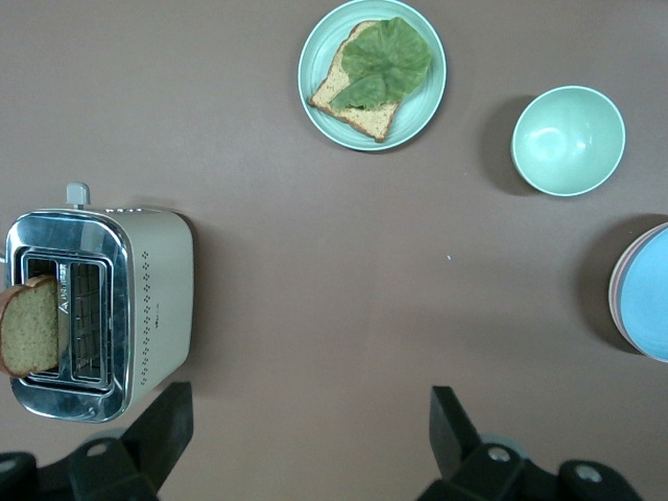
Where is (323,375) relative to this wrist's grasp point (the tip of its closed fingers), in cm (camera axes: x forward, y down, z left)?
(45.6, 12.2, 1.2)

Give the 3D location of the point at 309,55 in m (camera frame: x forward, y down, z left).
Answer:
(0.552, -0.273, 0.038)

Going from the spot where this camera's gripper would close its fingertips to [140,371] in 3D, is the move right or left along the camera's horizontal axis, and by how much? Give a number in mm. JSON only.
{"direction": "left", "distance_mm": 226}

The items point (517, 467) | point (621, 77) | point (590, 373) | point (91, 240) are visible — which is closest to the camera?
point (517, 467)

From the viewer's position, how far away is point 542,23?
53.3 cm

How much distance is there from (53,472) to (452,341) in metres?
0.553

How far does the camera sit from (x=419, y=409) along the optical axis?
0.613 meters

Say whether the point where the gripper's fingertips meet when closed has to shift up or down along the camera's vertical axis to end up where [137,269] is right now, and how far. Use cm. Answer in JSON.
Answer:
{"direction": "up", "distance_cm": 4.5}

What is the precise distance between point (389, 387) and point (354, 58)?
0.472 metres

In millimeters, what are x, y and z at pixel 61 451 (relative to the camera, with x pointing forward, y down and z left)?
(670, 328, 461)

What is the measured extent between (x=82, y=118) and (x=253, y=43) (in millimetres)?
283

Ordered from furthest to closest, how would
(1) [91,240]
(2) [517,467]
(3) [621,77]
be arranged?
(3) [621,77]
(1) [91,240]
(2) [517,467]

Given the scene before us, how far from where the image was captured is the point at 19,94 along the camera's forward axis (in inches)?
23.95

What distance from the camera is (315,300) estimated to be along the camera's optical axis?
1.992 feet

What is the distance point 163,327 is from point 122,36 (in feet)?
1.399

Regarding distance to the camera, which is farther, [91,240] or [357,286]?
[357,286]

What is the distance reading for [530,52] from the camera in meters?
0.539

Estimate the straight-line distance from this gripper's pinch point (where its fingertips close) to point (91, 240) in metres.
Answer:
0.388

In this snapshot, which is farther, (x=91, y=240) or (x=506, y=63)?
(x=506, y=63)

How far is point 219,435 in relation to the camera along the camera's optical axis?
649 mm

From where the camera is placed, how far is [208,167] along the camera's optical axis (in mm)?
597

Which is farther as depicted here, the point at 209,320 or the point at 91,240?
the point at 209,320

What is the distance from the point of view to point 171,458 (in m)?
0.134

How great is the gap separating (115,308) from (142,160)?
259mm

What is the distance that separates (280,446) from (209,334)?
0.693 ft

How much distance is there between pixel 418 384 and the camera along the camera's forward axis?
0.609 metres

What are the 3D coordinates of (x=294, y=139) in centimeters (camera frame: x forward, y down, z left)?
(58.1, -16.6, 6.1)
